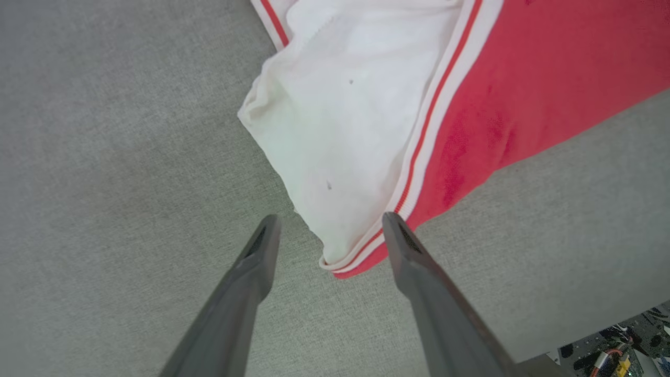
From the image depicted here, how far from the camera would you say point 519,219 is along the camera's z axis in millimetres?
174

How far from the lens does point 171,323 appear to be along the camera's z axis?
0.177 m

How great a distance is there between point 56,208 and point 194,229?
106 mm

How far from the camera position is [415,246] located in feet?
0.274

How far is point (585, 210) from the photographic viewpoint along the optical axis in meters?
0.175

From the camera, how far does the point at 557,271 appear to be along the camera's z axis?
18.3 centimetres

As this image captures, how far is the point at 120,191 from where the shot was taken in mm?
170

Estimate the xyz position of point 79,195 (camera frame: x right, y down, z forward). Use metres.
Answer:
(-0.177, 0.011, 0.172)

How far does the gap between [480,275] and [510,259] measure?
0.025 m

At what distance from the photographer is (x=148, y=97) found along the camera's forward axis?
167 millimetres

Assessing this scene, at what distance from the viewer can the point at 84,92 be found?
0.552 feet

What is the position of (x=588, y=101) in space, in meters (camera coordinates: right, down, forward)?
(0.165, -0.050, 0.155)

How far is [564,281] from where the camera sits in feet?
0.608

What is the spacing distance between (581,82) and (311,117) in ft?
0.560

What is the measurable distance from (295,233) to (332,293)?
0.051 m

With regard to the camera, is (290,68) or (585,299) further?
(585,299)

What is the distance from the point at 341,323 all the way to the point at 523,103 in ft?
0.626

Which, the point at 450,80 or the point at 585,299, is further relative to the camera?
the point at 585,299

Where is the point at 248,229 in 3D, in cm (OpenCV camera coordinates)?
(-5.6, 3.3, 17.1)

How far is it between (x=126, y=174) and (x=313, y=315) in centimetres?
16.2
